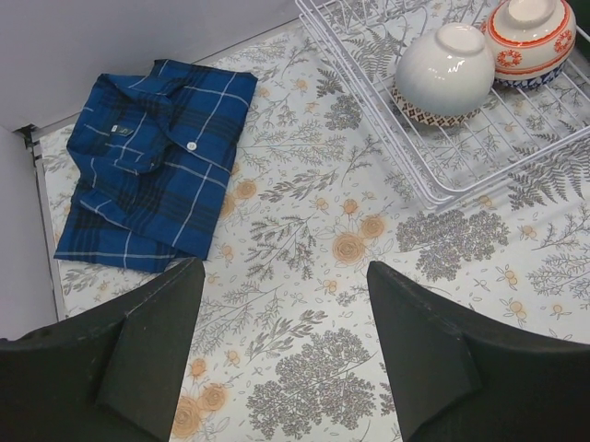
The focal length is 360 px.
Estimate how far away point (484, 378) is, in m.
0.06
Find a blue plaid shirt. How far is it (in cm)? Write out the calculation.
Pixel: (152, 143)
Edge pixels: (68, 151), (228, 178)
Apparent size = √((228 − 68)² + (178 − 151)²) = 162 px
Physical size ≈ 22.1 cm
Depth = focal length × physical size / apparent size = 360 × 22.1 / 162 = 49.1 cm
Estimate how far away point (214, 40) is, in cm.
58.0
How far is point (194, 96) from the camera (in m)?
0.52
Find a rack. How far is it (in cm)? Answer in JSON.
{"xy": [363, 36], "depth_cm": 55.2}
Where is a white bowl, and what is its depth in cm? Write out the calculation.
Pixel: (445, 69)
Edge pixels: (396, 70), (493, 70)
Apparent size = 493 − 396 = 97 px
Physical size ≈ 10.9 cm
Depth = focal length × physical size / apparent size = 360 × 10.9 / 97 = 40.5 cm
